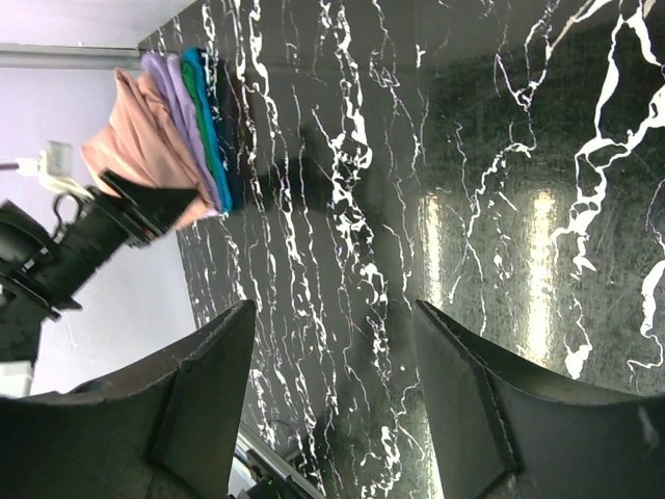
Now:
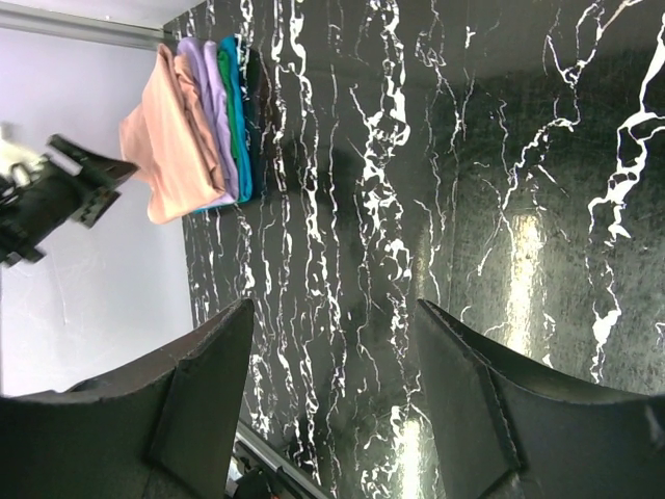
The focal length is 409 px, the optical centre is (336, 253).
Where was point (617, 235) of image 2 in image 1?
[583, 267]
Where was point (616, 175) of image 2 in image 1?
[577, 204]
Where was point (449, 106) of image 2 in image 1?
[407, 129]
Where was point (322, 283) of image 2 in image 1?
[307, 304]
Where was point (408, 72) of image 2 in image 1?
[365, 93]
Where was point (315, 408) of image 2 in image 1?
[313, 423]
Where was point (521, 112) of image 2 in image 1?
[477, 136]
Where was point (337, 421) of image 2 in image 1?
[334, 437]
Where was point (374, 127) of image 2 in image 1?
[338, 149]
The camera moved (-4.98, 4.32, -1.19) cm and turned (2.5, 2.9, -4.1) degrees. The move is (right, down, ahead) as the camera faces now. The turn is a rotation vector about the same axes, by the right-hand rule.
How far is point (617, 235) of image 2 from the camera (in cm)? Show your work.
Same point in image 1: (583, 267)
Lens distortion: small
Without the rotation = (583, 267) rotated by (-2.5, -2.9, 4.1) degrees = (554, 301)
Shift in y = 301 - 235 = 66 px
Pixels from centre = 301 - 253 = 48 px
Depth = (focal length * move down - pixels from centre * move ahead) / shift = (409 * 4.32 - 48 * (-1.19)) / 66 = (1766.88 - (-57.12)) / 66 = 1824 / 66 = 27.6 cm
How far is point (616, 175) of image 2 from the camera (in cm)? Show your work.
Same point in image 1: (577, 204)
Lens distortion: small
Without the rotation = (577, 204) rotated by (-2.5, -2.9, 4.1) degrees = (551, 239)
Shift in x = 551 - 616 = -65 px
Pixels from centre = 551 - 336 = 215 px
Depth = (focal length * move right - pixels from centre * move ahead) / shift = (409 * (-4.98) - 215 * (-1.19)) / (-65) = (-2036.82 - (-255.85)) / (-65) = -1780.97 / (-65) = 27.4 cm
